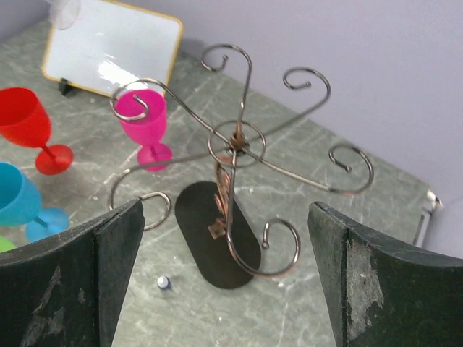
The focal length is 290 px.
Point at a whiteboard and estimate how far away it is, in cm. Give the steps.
Location: (118, 43)
Opposite edges: (50, 31), (172, 66)
Apparent span = √((172 - 50)² + (66 - 31)²) = 127 px
Physical span ≈ 30.2 cm
Depth = focal length × physical span / apparent span = 290 × 30.2 / 127 = 69.0 cm
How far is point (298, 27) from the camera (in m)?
0.56
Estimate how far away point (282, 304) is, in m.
0.51
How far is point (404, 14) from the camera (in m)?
0.44
